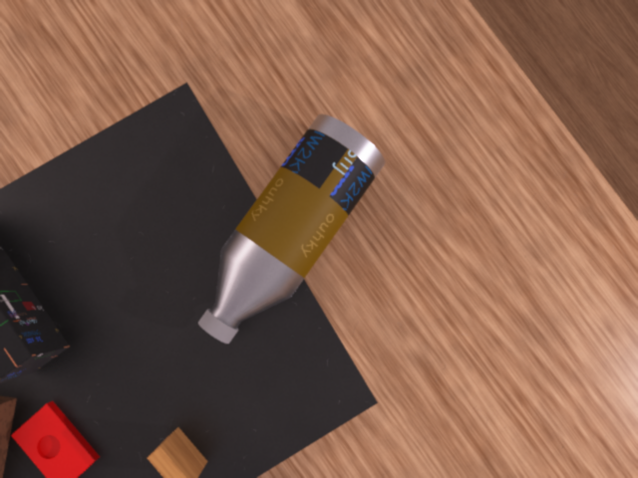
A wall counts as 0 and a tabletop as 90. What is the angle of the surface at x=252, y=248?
73 degrees.
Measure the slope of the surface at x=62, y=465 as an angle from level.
0 degrees.
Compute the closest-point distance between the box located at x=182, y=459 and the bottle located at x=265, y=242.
3.5 in.
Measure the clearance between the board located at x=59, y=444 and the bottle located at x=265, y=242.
5.7 in.
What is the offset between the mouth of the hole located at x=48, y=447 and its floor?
0.2 in.
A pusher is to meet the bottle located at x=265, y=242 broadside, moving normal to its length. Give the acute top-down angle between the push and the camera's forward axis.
55 degrees.
